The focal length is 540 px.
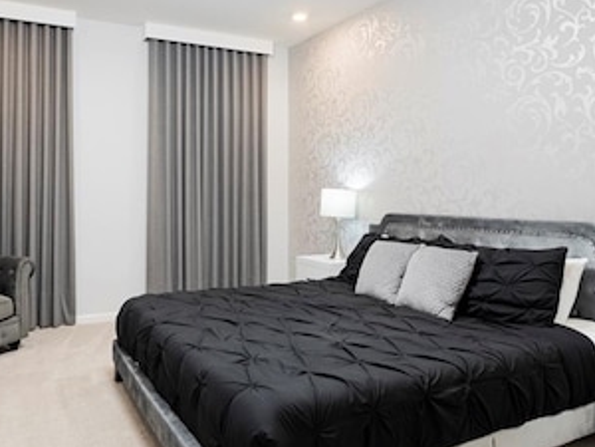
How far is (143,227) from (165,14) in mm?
2000

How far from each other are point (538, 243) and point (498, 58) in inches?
48.1

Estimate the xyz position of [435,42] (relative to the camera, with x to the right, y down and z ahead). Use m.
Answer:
(1.00, -1.35, 4.03)

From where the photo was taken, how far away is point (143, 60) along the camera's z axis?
502 cm

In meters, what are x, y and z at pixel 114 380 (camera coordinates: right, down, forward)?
(-1.18, 0.99, 3.39)

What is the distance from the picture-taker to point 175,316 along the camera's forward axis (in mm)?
2806

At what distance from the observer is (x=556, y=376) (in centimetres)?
250

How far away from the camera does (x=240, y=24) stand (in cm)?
501

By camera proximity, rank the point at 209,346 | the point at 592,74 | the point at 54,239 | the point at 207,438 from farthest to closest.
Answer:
the point at 54,239 > the point at 592,74 > the point at 209,346 > the point at 207,438

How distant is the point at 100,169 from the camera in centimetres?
489

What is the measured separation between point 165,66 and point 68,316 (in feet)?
8.20

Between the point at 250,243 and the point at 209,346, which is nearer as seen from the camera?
the point at 209,346

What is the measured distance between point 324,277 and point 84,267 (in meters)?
2.21

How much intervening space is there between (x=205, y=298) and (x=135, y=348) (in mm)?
532

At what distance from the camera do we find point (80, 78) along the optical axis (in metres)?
4.73

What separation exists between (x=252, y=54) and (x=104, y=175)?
2005 mm

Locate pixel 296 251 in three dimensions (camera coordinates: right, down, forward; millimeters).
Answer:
(-38, 287, 5895)

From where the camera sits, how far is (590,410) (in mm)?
2673

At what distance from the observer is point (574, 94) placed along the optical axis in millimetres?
3205

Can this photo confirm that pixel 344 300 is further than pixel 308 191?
No

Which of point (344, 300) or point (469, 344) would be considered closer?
point (469, 344)

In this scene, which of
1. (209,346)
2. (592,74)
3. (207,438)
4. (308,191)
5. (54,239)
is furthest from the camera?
(308,191)

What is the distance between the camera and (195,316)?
2820 millimetres
